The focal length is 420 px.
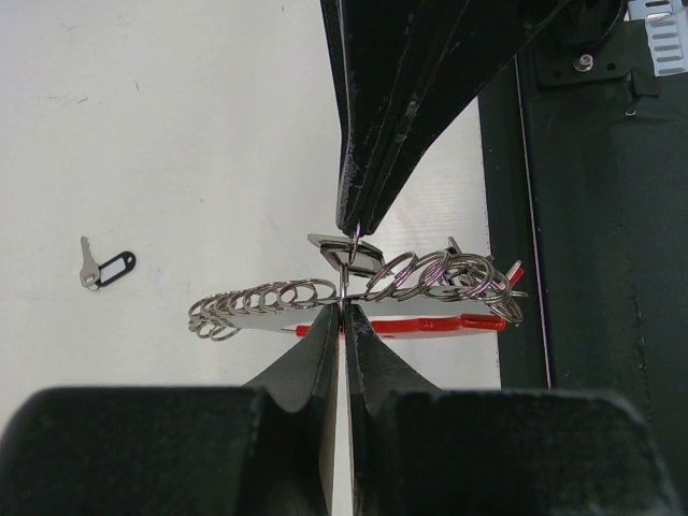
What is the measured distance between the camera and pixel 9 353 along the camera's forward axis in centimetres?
41.3

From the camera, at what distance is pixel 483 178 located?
35.2cm

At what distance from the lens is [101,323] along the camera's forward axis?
39.9cm

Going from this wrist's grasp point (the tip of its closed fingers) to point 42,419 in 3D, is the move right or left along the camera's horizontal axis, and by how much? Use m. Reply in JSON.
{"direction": "left", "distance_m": 0.022}

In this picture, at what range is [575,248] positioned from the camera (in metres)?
0.324

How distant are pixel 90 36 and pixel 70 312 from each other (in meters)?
0.313

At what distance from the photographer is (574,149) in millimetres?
337

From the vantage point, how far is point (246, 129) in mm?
407

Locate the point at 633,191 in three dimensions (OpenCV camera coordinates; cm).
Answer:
(22.1, -5.6, 32.0)

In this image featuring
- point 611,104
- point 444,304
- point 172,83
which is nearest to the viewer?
point 444,304

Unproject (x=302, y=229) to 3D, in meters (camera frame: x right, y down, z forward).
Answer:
(-0.039, -0.031, 0.375)

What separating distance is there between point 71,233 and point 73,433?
18.65 inches

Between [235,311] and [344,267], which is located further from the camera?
[235,311]

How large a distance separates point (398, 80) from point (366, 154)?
0.072ft

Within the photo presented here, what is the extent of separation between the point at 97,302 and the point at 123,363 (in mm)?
67

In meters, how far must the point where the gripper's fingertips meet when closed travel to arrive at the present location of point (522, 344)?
0.226

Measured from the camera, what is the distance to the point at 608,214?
322 millimetres

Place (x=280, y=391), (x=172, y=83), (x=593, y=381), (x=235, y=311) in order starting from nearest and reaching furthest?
(x=280, y=391), (x=235, y=311), (x=593, y=381), (x=172, y=83)

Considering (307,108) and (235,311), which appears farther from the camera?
(307,108)

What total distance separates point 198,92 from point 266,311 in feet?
1.110

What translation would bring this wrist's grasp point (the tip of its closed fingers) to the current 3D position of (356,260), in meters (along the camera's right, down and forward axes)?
(0.005, -0.019, 0.001)

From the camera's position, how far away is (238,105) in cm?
41.4

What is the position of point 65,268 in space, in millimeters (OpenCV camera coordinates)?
(-283, 3, 420)

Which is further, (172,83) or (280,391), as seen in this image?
(172,83)

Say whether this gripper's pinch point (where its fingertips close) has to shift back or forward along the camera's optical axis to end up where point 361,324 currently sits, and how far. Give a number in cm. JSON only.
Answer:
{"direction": "back", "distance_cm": 2.8}

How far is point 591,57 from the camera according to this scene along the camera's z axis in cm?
34.1

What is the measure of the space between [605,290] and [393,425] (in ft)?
1.110
